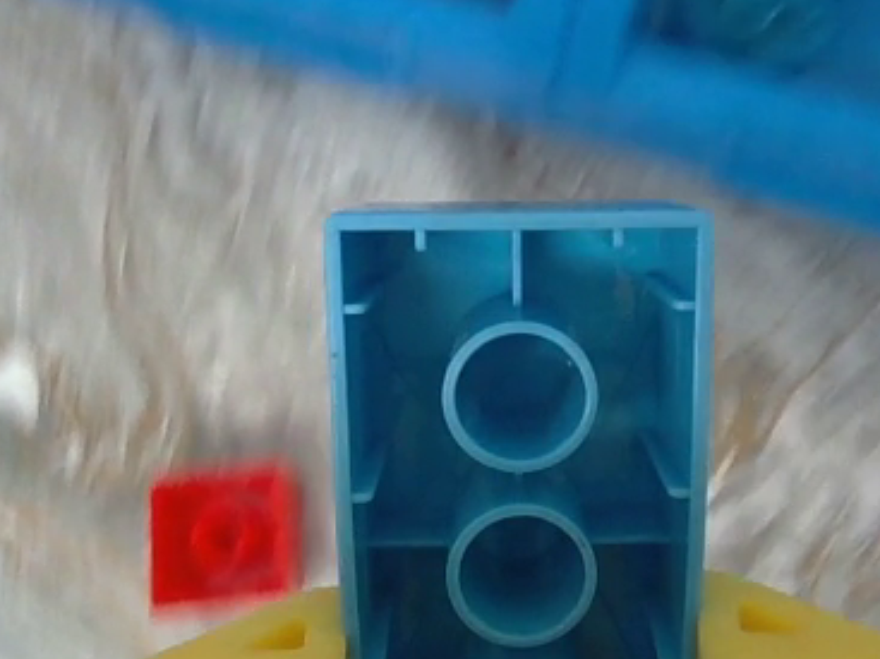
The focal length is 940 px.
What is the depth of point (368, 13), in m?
0.219
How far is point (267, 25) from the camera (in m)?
0.238
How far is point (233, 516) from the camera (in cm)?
22.3
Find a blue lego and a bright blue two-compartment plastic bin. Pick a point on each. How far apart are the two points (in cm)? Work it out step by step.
Blue lego: pixel (521, 348), depth ≈ 9.0 cm
Bright blue two-compartment plastic bin: pixel (576, 61), depth ≈ 21.0 cm
Gap across the image ≈ 5.7 cm
Depth gap = 21.0 − 9.0 = 12.0 cm
Total distance = √(gap across the image² + depth gap²) = √(5.7² + 12.0²) = 13.3 cm
